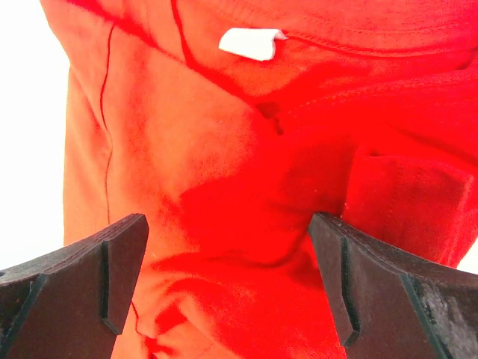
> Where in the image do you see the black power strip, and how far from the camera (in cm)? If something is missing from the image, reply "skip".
skip
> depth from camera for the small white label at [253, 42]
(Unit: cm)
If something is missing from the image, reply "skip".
13.1
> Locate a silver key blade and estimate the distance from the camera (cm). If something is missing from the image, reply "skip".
skip
